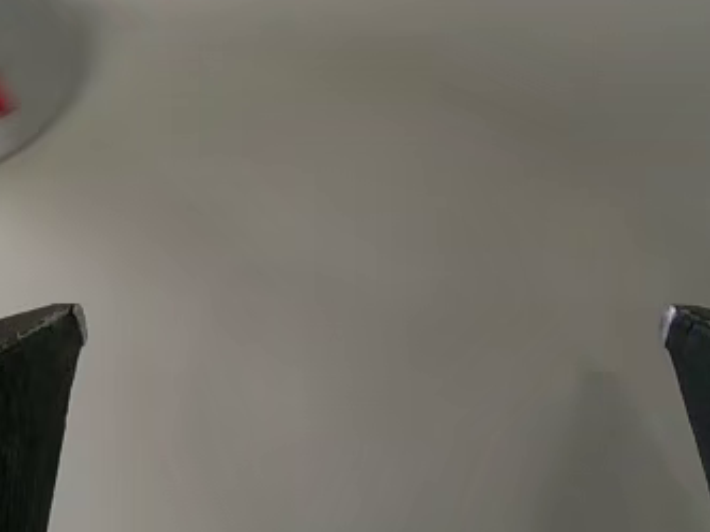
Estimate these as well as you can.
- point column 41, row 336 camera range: 8.7 cm
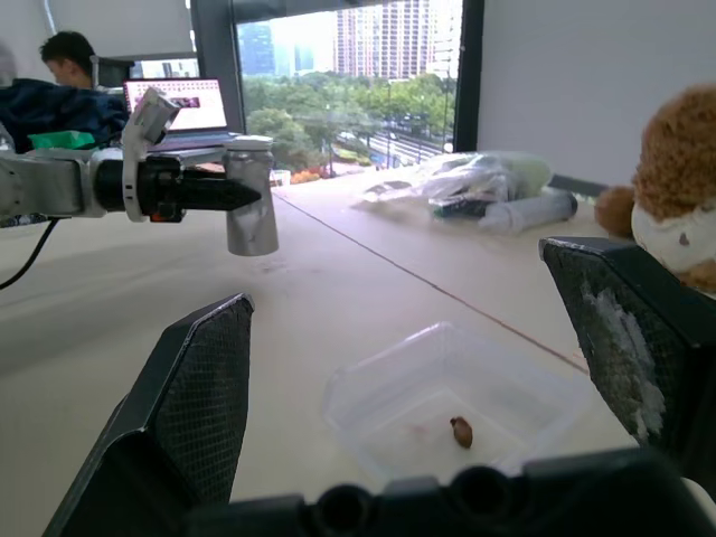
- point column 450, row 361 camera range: 31.3 cm
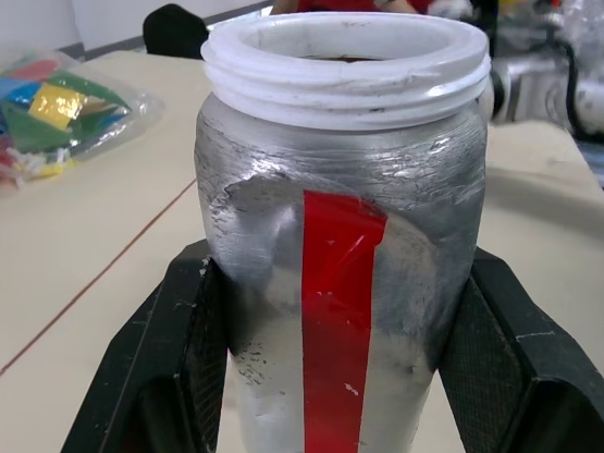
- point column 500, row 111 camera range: 37.2 cm
